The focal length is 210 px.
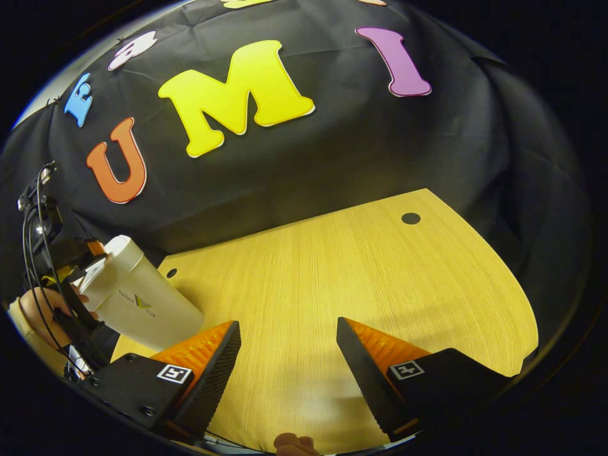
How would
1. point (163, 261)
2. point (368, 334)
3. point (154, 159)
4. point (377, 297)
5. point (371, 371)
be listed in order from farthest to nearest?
point (163, 261)
point (154, 159)
point (377, 297)
point (368, 334)
point (371, 371)

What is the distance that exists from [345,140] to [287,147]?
0.154 metres

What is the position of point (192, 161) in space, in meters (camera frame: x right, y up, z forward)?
(-0.310, 0.218, 0.485)

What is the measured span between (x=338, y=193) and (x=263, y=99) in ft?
1.225

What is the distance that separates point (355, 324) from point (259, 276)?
16.48 inches

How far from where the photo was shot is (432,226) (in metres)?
0.472

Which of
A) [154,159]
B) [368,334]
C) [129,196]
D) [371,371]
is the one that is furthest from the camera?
[129,196]

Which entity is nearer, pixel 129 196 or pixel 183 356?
pixel 183 356

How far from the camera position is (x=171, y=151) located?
0.457m

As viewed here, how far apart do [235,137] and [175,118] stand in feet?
0.663

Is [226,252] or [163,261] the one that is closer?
[226,252]

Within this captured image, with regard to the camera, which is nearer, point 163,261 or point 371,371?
point 371,371

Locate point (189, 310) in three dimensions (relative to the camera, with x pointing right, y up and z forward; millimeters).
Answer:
(-258, -213, 371)

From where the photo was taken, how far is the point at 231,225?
64.4cm

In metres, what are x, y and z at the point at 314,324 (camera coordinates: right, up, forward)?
(0.023, -0.210, 0.350)

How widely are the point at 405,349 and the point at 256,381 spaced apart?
12.81 inches

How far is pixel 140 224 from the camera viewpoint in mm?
589

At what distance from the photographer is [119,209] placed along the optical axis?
53.8cm

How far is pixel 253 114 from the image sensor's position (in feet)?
1.389

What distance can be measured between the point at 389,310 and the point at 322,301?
13.8 cm

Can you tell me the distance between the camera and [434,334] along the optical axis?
0.821 ft

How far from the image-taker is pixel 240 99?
39.3 cm

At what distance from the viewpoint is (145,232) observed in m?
0.615
